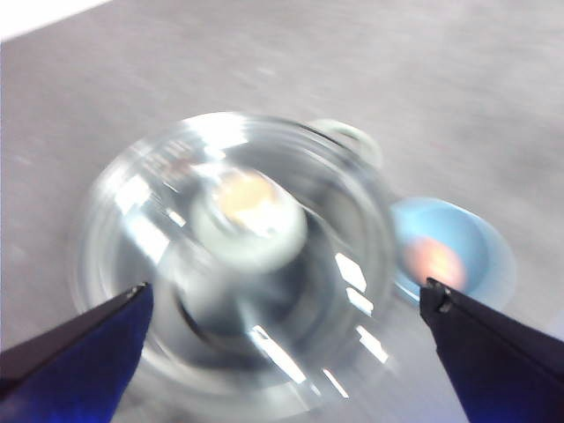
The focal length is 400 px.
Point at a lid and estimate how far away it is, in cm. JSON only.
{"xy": [253, 220], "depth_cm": 25.0}
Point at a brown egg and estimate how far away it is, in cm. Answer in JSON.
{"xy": [427, 257], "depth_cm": 42.4}
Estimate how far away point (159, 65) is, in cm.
58.0
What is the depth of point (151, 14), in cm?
63.6
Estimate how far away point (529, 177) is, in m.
0.516
